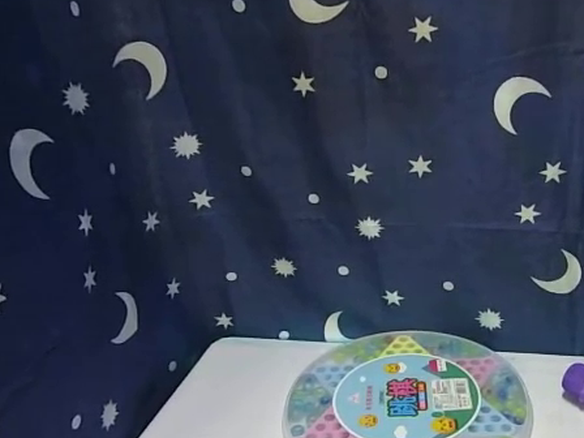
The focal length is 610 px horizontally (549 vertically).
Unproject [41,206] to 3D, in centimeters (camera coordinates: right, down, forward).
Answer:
(-21.1, -1.0, 58.2)

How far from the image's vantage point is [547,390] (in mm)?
664

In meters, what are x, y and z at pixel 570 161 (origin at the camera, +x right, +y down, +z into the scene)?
(0.313, -0.074, 0.650)

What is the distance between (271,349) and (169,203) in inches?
9.89

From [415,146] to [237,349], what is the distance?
395 millimetres

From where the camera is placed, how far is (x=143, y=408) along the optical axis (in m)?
0.756

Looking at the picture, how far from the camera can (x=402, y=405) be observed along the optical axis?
26.15 inches

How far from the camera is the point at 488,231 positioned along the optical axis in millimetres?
707

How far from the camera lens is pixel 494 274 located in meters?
0.729

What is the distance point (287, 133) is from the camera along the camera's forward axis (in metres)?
0.736

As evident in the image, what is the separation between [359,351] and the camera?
0.789m

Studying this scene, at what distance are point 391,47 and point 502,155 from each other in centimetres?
17.9

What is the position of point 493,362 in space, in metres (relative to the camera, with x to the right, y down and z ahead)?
(0.250, 0.199, 0.721)

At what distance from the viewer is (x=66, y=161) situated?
62.0 cm

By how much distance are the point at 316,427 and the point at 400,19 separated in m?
0.494

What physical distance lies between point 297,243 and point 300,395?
0.218 m

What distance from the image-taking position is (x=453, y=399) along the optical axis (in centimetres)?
66.1
